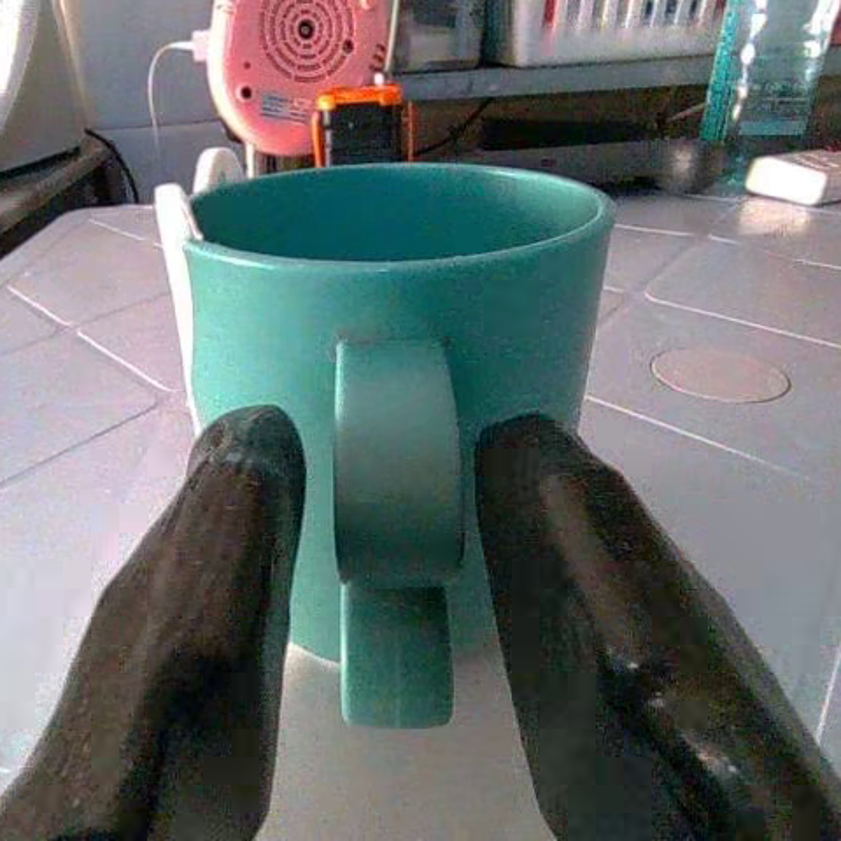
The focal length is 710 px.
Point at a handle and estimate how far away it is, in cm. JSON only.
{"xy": [398, 503], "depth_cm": 8.5}
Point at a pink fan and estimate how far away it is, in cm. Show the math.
Position in the image: (277, 51)
Edge pixels: (209, 77), (372, 77)
Apparent size = 372 − 209 = 163 px
Physical size ≈ 12.2 cm
Depth = focal length × physical size ÷ apparent size = 710 × 12.2 ÷ 163 = 53.1 cm
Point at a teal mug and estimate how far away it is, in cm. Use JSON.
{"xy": [410, 305], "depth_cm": 10.5}
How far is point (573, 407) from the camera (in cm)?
14.0
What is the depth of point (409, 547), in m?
0.086
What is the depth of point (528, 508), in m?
0.077
